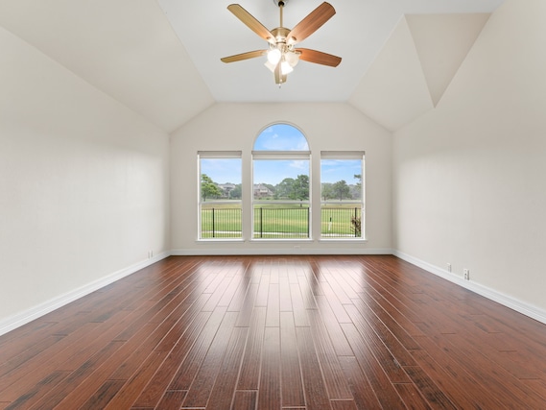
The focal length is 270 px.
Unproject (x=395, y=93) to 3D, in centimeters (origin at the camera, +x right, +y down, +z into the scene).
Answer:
(193, -174, 418)

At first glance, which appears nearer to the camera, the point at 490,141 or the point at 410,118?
the point at 490,141

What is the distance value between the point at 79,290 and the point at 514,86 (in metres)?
5.04

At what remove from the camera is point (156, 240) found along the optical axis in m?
5.01

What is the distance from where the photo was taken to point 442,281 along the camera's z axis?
11.7ft

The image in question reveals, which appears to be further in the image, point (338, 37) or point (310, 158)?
point (310, 158)

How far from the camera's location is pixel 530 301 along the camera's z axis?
246cm

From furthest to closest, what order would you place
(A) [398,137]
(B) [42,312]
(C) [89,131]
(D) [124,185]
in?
(A) [398,137] > (D) [124,185] > (C) [89,131] > (B) [42,312]

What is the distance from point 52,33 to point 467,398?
416 centimetres

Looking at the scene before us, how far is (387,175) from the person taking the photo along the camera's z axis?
5442 mm

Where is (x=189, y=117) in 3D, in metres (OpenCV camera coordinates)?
(-1.63, -1.72, 5.39)

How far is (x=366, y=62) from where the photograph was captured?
3939 millimetres

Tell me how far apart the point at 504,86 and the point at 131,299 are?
4571 millimetres

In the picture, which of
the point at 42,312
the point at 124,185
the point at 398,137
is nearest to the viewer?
the point at 42,312

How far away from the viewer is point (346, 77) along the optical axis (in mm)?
4387

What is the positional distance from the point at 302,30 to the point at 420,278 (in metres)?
3.42

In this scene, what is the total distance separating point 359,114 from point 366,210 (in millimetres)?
1951

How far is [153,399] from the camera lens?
1499 millimetres

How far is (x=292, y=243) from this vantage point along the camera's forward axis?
18.0 feet

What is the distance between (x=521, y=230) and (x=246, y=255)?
420 cm

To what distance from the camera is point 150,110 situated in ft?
14.6

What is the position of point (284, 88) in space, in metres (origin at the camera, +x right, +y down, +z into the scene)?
(0.21, -2.08, 4.84)

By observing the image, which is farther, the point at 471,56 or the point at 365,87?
the point at 365,87
